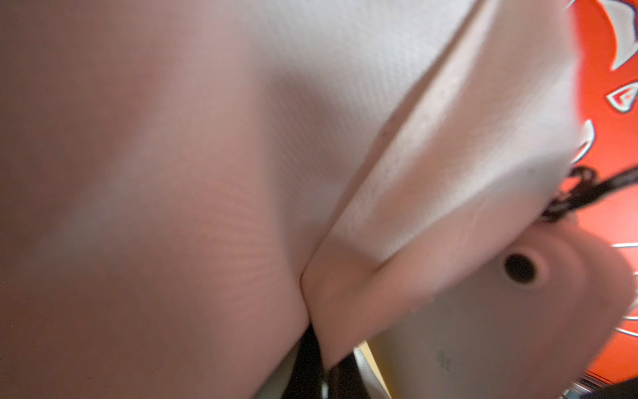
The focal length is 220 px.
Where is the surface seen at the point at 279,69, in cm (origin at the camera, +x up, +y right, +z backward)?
(2.7, -1.0, -5.2)

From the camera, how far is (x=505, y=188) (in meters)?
0.060

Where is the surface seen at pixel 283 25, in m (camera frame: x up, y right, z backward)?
(0.034, -0.009, -0.049)

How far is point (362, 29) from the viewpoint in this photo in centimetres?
4.7

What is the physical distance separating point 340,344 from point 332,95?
6.9 cm

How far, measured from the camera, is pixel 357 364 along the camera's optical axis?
6.5 cm

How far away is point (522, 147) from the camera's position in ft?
0.186

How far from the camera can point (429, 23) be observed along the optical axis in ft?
0.157

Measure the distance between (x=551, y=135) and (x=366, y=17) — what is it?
0.179 ft

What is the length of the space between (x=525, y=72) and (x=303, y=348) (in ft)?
0.301

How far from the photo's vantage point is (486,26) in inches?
2.00

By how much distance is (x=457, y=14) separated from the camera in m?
0.049

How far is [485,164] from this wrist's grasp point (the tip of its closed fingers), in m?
0.080

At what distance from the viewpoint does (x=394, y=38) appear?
0.048 m

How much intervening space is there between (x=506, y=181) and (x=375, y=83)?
0.141 ft

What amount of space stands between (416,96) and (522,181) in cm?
3.8

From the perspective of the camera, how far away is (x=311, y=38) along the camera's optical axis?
4.8 centimetres

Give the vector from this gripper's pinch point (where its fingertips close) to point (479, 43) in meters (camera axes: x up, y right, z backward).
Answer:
(0.083, 0.036, 0.043)

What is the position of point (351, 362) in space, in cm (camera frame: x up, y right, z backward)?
(-4.6, 0.8, -6.4)

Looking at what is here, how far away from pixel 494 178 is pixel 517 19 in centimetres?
3.5
